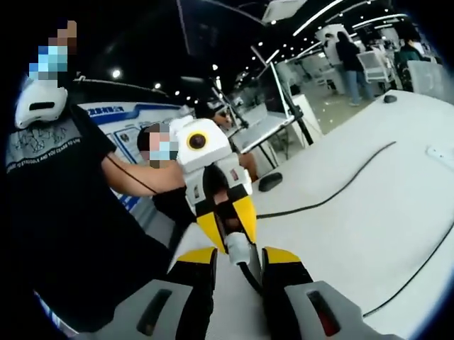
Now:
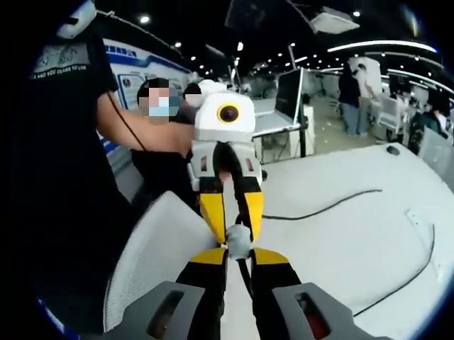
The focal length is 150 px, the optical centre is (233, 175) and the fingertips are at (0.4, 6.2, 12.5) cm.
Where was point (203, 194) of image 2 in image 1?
[198, 217]
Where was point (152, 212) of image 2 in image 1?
[182, 246]
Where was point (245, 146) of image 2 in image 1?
[227, 159]
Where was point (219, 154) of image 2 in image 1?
[208, 177]
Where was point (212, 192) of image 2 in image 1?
[206, 213]
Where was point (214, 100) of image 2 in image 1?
[182, 135]
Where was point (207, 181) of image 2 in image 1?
[201, 205]
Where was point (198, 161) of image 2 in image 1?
[191, 190]
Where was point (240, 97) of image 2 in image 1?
[202, 122]
